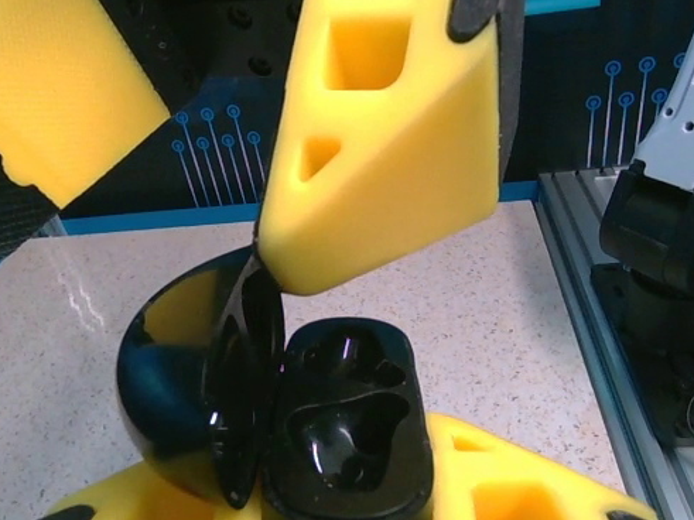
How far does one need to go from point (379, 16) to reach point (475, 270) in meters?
0.513

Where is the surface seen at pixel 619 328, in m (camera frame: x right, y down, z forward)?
(0.223, 0.056, 0.452)

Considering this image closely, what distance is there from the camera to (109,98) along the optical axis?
11.6cm

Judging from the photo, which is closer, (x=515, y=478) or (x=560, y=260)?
(x=515, y=478)

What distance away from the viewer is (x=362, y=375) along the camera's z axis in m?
0.087

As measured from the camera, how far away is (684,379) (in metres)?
0.395

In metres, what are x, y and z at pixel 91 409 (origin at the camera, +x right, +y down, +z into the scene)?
(-0.227, 0.132, 0.485)

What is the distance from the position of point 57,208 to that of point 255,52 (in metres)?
0.065

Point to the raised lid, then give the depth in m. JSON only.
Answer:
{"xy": [192, 382], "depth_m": 0.057}

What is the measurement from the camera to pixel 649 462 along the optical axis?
0.363 meters

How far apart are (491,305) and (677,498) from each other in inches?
8.43

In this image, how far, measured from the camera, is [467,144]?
0.237 feet

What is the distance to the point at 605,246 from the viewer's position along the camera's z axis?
395 mm

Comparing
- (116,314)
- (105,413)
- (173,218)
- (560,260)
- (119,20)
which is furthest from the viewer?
(173,218)

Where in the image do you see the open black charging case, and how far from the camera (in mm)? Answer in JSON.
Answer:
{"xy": [342, 441], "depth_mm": 68}

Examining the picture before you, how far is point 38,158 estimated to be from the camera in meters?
0.099

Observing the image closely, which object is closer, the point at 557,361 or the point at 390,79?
the point at 390,79

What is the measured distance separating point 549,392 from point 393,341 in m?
0.376

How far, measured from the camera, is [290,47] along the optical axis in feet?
0.446
